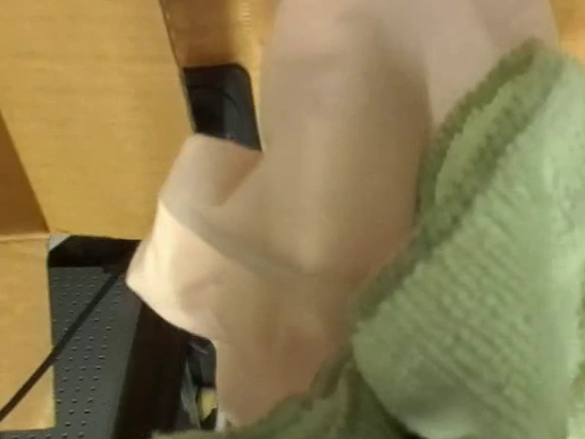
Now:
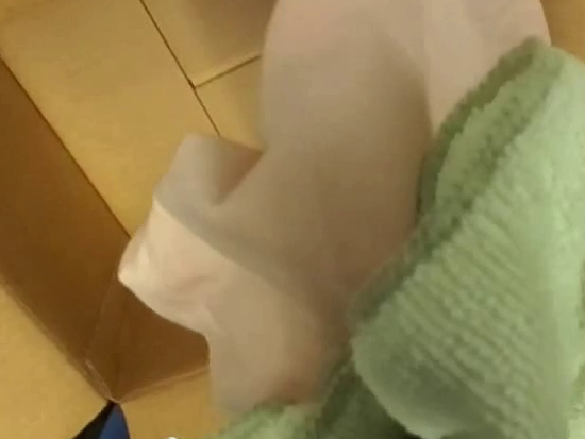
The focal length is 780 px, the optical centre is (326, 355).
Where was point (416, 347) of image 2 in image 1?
moved
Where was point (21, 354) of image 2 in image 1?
out of view
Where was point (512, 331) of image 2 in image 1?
moved
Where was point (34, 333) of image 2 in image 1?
out of view
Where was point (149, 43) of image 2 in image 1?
out of view
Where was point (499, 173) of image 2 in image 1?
moved
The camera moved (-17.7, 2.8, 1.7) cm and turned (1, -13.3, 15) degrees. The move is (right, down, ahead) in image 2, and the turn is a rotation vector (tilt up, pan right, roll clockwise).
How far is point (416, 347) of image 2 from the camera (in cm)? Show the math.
Same point in image 1: it moved, so can't triangulate
Depth ≈ 13.9 cm
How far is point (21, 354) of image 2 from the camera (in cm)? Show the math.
Same point in image 1: out of view, so can't triangulate
Depth ≈ 47.3 cm
